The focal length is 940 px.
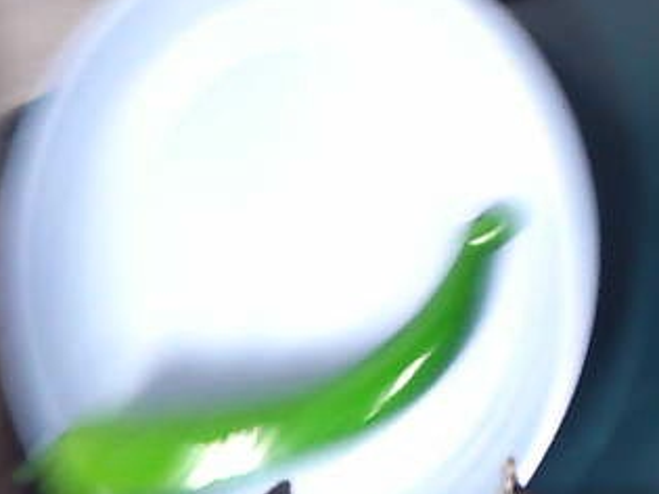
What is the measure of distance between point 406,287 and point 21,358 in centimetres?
12.9

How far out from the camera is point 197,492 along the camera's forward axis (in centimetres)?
29.0

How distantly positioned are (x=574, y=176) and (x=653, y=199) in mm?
34

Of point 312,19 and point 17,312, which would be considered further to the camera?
point 17,312

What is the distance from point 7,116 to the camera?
375 mm

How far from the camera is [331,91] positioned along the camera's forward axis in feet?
0.945

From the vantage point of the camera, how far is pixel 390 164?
0.918ft

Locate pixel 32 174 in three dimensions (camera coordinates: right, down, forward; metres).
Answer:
(-0.096, -0.023, 0.319)

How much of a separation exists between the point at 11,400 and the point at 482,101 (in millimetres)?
224

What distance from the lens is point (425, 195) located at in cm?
27.4

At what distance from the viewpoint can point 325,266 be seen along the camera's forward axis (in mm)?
295

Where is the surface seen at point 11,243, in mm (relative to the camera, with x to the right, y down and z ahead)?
(-104, -1, 320)

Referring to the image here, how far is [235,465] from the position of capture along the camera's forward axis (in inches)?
10.68

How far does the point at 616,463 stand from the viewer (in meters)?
0.246

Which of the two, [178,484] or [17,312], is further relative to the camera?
[17,312]

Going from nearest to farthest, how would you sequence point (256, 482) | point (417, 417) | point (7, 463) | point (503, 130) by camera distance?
point (503, 130)
point (417, 417)
point (256, 482)
point (7, 463)

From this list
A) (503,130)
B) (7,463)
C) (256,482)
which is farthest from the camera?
(7,463)

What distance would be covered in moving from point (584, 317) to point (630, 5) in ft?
0.280

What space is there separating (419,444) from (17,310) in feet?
0.461

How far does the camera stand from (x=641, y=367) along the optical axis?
0.244 metres

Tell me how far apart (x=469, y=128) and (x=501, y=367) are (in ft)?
0.217

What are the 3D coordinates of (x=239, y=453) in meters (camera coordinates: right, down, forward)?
(-0.026, 0.059, 0.271)

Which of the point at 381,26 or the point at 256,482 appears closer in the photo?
the point at 381,26
